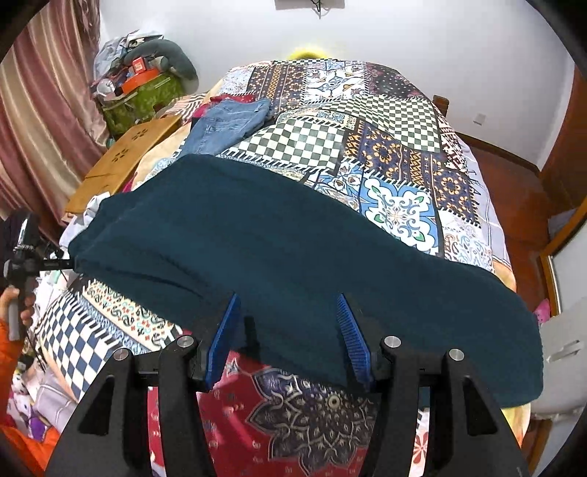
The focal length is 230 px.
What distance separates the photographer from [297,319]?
16.1 centimetres

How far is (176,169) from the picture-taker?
1.003 feet

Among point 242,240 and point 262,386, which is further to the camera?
point 242,240

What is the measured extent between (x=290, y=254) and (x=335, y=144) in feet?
0.791

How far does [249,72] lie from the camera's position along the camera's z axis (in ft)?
2.057

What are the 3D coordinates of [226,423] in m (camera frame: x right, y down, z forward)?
(-0.039, 0.117, 0.110)

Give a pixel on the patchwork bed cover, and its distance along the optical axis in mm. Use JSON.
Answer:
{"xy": [396, 154], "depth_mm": 362}

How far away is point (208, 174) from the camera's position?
0.900ft

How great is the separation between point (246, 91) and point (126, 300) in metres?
0.708

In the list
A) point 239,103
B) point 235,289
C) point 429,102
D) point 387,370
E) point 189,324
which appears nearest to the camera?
point 387,370

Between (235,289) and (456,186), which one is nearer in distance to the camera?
(235,289)

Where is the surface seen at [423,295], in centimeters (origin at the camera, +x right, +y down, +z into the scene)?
(13.1, 5.0, 18.6)

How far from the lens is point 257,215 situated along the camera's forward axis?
0.742 ft

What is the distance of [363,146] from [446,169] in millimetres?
185

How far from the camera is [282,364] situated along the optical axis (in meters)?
0.140

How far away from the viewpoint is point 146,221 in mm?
221

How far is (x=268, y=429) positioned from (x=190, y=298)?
4.56 inches

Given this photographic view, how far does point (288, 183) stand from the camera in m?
0.254

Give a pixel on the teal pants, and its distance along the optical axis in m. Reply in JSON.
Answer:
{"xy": [293, 249], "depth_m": 0.203}
